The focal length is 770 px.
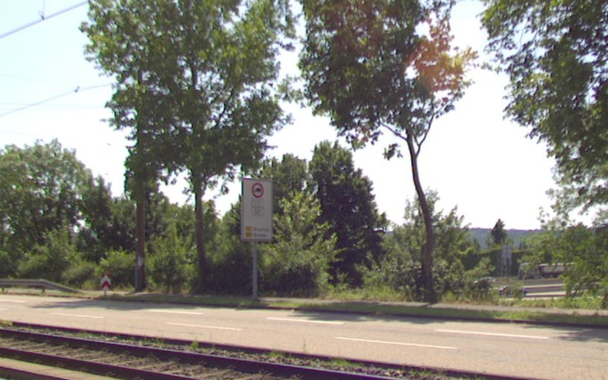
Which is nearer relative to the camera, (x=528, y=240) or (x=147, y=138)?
(x=147, y=138)

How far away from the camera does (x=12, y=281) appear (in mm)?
41999

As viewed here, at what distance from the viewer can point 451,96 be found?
2902cm

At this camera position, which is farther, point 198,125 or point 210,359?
point 198,125

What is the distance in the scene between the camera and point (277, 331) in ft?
56.2

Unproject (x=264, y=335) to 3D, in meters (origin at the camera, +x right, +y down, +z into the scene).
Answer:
(-0.83, 2.99, 16.17)

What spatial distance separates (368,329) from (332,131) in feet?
43.0

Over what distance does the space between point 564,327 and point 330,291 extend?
631 inches

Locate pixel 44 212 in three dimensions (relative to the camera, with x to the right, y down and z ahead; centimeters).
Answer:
(-1735, 153, 5294)

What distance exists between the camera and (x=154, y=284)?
4101 centimetres

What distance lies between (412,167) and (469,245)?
5598mm

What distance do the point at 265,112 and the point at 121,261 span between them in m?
14.1

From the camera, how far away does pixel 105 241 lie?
51.4m

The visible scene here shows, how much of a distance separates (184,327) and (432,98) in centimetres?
1261

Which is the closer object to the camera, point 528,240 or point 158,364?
point 158,364

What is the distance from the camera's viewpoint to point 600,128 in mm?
21402

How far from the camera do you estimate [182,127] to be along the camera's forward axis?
136 feet

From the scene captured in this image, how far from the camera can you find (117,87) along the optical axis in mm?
39690

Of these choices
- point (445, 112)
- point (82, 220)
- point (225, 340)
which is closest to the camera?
point (225, 340)

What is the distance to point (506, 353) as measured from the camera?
12.8 meters

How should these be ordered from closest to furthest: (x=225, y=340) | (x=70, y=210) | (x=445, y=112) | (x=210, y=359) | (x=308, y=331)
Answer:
(x=210, y=359)
(x=225, y=340)
(x=308, y=331)
(x=445, y=112)
(x=70, y=210)

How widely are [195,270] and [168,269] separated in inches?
169

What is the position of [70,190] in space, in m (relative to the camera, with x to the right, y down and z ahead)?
(-15.11, 0.08, 51.31)
